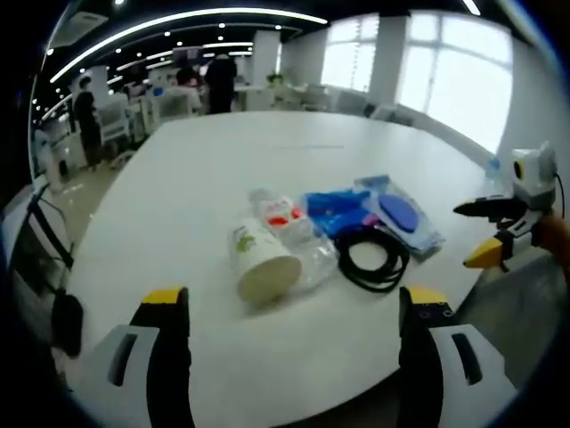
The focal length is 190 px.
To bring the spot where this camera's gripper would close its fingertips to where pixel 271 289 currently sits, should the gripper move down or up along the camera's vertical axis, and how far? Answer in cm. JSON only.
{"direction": "down", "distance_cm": 3.4}

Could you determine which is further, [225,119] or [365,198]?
[225,119]

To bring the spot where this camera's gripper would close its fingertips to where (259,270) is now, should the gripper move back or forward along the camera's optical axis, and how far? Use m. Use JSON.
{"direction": "forward", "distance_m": 0.038}

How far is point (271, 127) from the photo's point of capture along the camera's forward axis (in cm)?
72.6

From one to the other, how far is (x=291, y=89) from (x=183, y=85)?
1927 millimetres

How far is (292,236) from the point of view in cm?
21.4

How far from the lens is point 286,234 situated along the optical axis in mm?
215

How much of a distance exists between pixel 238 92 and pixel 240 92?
0.040 m

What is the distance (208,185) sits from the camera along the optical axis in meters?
0.362

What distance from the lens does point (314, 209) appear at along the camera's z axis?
291 mm

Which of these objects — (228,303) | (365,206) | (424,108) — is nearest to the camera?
(228,303)

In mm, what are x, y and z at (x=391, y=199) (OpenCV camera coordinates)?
(209, -21, 362)

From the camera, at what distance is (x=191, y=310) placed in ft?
0.556

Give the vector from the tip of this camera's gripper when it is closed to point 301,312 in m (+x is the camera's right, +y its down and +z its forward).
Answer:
(0.012, 0.065, 0.065)

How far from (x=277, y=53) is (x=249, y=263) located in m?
5.964

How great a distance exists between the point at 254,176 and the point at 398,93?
2953 millimetres

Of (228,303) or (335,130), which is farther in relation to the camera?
(335,130)

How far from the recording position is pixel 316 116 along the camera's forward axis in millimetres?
1008

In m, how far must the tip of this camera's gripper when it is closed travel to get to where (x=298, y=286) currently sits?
0.100

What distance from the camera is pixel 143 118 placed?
7.142ft

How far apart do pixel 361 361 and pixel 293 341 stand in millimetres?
78

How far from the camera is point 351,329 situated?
0.174 meters

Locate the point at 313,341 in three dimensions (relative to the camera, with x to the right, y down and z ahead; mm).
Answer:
(22, 138, 163)

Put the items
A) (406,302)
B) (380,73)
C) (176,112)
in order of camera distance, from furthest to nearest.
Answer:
(380,73) > (176,112) > (406,302)

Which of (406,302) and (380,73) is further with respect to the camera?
(380,73)

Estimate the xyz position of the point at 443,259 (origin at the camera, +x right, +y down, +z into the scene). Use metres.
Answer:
(0.276, 0.093, 0.257)

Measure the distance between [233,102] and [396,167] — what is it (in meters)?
2.886
